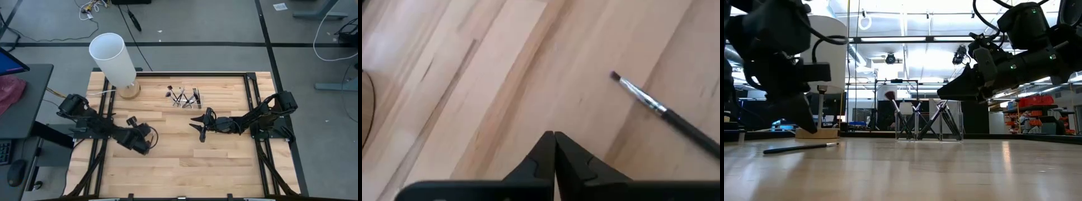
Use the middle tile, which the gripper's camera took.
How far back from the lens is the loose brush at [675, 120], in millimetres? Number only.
111

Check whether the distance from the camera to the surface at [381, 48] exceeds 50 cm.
No.

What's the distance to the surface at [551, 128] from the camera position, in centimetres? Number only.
13.8

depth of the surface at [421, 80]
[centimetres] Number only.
19.9

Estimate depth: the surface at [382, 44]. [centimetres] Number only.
24.1

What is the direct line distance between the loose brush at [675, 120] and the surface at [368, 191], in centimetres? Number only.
27.0

